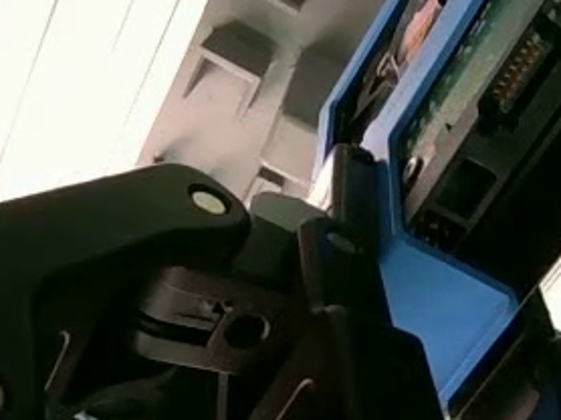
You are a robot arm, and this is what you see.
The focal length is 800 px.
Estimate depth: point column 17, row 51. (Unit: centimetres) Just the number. 51.6
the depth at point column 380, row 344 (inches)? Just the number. 3.7
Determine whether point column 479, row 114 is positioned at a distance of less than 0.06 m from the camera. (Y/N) N.
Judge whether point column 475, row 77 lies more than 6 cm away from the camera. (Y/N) Y.
